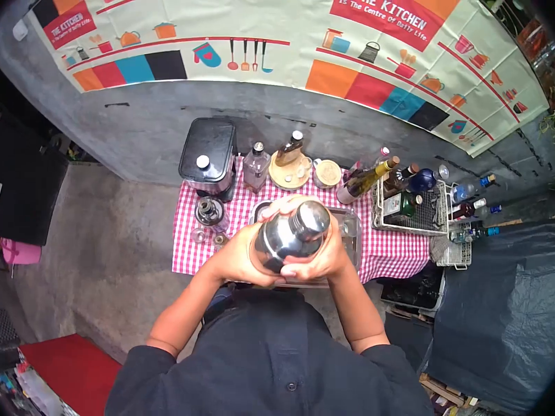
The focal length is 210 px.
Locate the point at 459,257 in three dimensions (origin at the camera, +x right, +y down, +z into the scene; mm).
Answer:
(973, 261, 806)

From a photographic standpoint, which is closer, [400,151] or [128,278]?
[400,151]

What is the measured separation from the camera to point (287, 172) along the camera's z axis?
0.777 meters

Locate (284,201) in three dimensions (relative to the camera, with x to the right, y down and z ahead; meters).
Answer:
(0.007, -0.007, 0.243)

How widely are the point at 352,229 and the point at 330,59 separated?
616 millimetres

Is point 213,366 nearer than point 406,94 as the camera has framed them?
Yes

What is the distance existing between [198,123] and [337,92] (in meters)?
0.402

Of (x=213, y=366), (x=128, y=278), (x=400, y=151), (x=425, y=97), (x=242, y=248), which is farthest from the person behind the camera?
(x=128, y=278)

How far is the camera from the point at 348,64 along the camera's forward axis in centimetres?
38.3

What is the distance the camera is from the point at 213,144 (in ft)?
1.815

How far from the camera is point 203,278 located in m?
0.314

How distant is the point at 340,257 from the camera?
27.6 cm

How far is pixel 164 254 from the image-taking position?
1.331 m

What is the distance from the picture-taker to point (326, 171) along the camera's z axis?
76.5 centimetres

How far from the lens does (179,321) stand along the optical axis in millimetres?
306

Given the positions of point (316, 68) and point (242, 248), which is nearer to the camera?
point (242, 248)

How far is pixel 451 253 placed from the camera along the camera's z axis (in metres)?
0.800

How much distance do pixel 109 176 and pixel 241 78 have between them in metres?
1.616

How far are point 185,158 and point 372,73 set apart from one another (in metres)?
0.522

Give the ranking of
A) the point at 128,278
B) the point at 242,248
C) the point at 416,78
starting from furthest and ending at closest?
the point at 128,278 > the point at 416,78 > the point at 242,248

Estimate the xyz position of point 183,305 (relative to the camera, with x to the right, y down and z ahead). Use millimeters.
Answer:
(-159, 168, 312)

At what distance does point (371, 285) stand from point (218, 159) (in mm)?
1498

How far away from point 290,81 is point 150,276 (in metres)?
1.483
